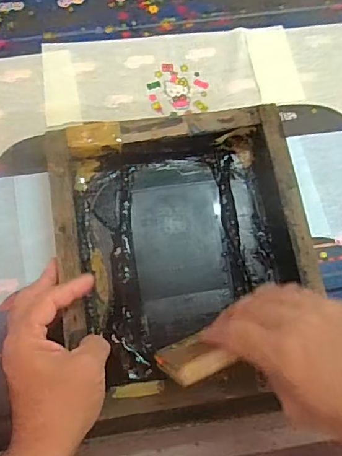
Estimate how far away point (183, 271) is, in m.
0.457
